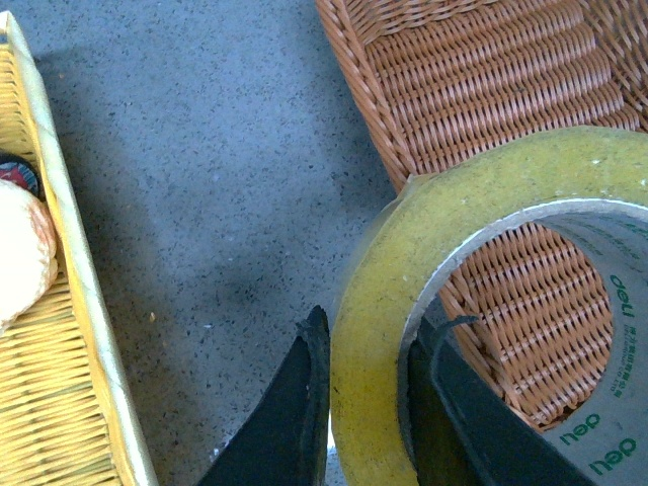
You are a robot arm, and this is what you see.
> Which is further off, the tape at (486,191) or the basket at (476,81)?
the basket
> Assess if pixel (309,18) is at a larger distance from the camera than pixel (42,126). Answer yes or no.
yes
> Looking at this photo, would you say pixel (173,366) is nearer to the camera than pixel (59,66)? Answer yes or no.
yes
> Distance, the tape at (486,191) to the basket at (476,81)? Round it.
23 centimeters
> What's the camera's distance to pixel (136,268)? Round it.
25 centimeters
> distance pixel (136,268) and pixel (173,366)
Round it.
6 centimeters
